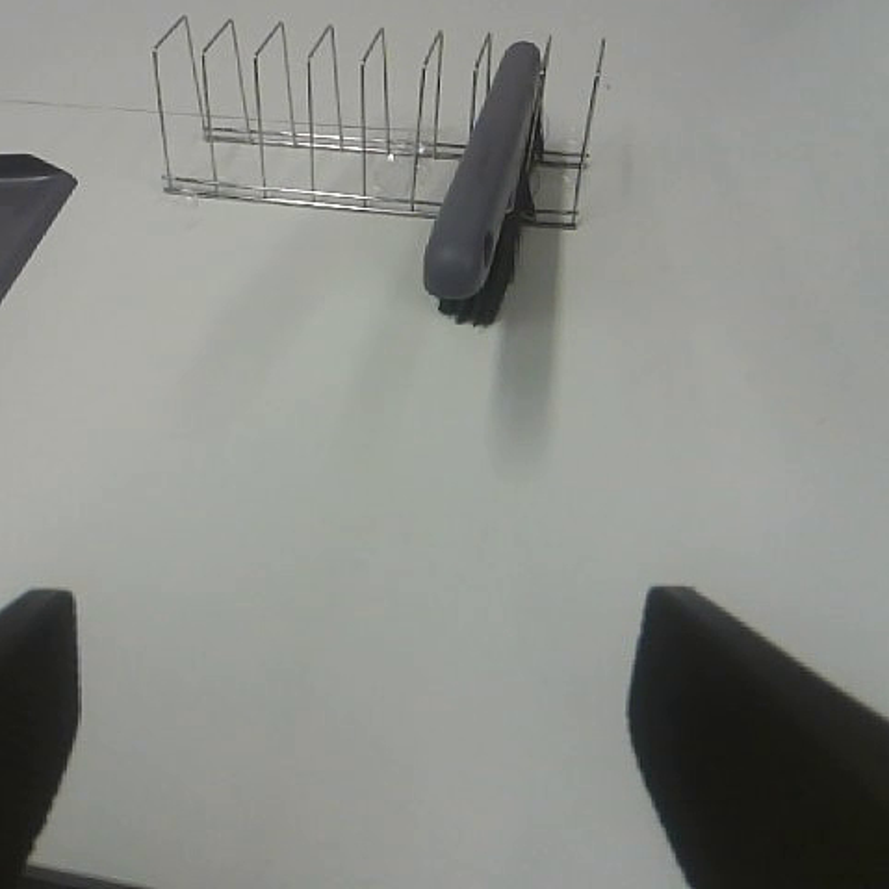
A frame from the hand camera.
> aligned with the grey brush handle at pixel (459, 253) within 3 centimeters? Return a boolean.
False
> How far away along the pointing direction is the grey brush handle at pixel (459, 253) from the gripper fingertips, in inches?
About 11.5 inches
